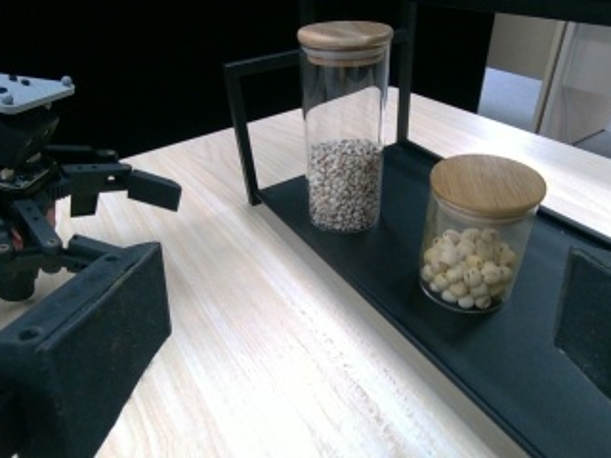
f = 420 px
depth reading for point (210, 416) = 246 mm.
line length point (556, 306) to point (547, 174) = 226 mm.
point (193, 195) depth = 474 mm.
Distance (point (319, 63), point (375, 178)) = 107 mm.
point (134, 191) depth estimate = 339 mm.
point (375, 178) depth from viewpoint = 357 mm.
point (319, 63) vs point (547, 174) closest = Point (319, 63).
